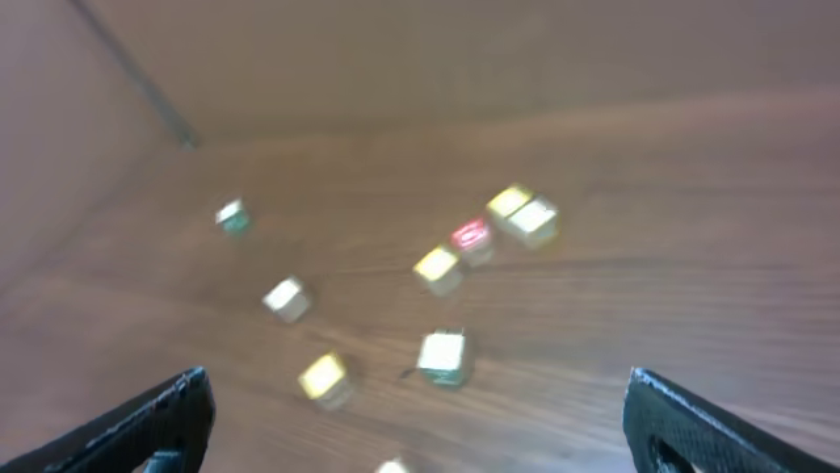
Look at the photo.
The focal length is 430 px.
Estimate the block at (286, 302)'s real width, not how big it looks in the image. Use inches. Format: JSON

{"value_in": 1.5}

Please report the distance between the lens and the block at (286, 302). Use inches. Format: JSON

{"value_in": 17.8}

